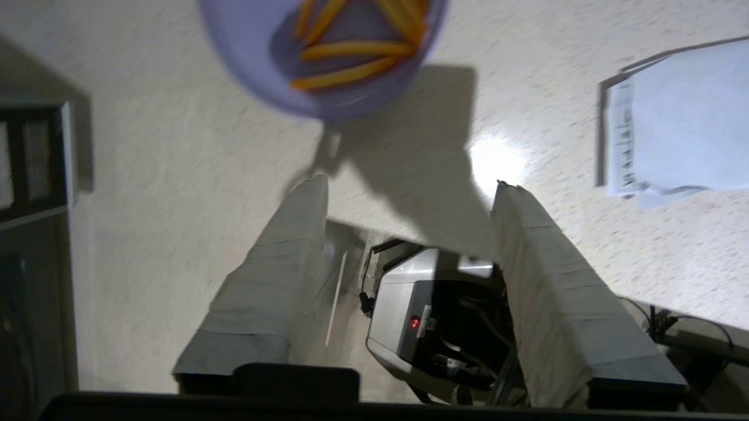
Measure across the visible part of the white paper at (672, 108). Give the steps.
Actual size ~ 11.2 cm
Edge pixels: (672, 50), (672, 200)
Size in pixels = 200 - 50 = 150 px
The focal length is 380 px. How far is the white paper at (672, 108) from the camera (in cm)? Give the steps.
Depth = focal length * actual size / size in pixels = 380 * 11.2 / 150 = 28.4 cm
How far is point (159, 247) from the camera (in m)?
0.388
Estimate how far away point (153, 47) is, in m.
0.326
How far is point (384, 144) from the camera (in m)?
0.332
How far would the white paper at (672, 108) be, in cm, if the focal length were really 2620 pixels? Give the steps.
Depth = focal length * actual size / size in pixels = 2620 * 11.2 / 150 = 195.6 cm
